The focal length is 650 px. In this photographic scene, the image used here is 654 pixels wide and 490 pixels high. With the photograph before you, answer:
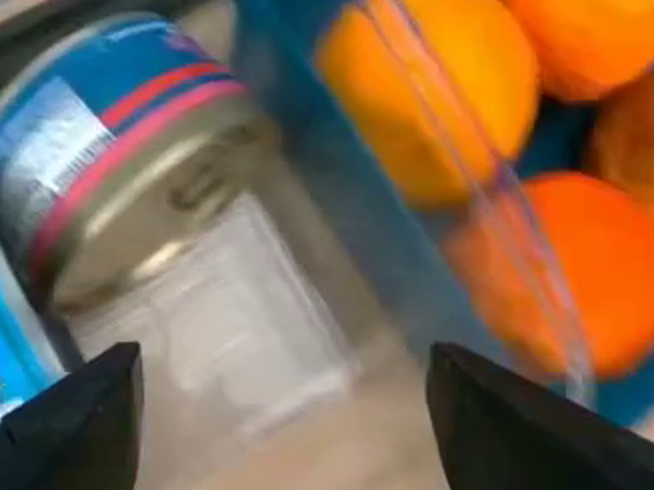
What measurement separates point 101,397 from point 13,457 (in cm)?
1.7

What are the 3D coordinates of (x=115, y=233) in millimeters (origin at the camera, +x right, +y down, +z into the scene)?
(-54, -3, 159)

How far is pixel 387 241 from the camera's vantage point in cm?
21.8

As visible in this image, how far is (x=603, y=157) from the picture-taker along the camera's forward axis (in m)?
0.269

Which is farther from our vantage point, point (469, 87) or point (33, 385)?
point (469, 87)

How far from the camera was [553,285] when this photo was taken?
0.196 metres

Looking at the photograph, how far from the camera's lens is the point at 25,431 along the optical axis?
68 millimetres

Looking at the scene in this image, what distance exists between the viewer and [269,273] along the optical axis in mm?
238

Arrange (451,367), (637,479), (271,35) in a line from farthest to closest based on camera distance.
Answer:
(271,35), (451,367), (637,479)

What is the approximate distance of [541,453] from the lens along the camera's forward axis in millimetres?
77

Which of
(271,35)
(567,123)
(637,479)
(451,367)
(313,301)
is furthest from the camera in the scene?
(567,123)

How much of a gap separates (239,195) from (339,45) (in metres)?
0.062

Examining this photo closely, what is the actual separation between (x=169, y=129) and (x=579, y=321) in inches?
4.94

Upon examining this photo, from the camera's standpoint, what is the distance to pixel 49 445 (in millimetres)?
65

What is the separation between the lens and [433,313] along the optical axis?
221mm

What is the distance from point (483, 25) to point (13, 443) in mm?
193

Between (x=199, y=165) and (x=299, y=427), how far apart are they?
10.8 centimetres

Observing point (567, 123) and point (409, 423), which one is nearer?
point (409, 423)

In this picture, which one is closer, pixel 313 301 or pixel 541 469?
pixel 541 469

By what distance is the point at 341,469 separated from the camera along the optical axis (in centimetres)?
23.0

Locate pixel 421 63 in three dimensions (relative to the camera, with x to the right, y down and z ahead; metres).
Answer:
(0.027, -0.054, 0.200)

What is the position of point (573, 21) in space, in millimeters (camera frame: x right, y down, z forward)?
(83, -77, 241)
